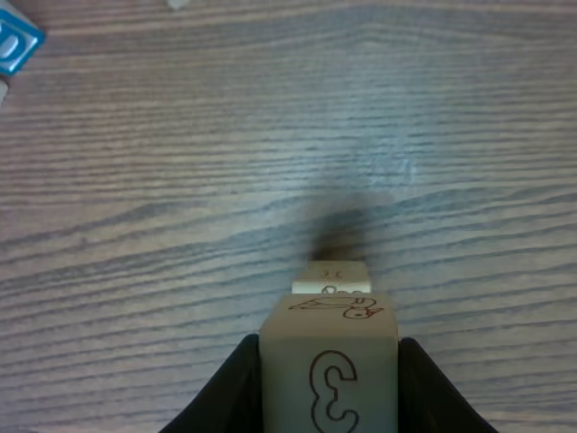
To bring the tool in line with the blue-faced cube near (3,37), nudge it left.
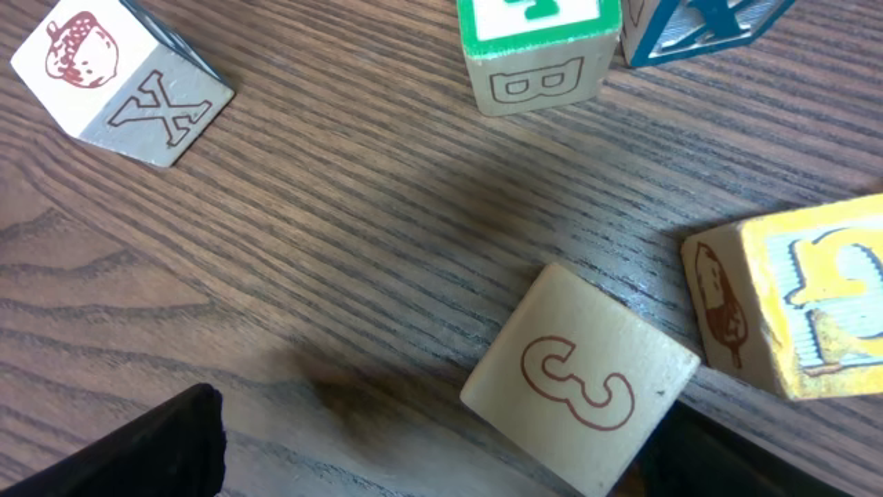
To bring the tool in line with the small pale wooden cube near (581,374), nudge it right.
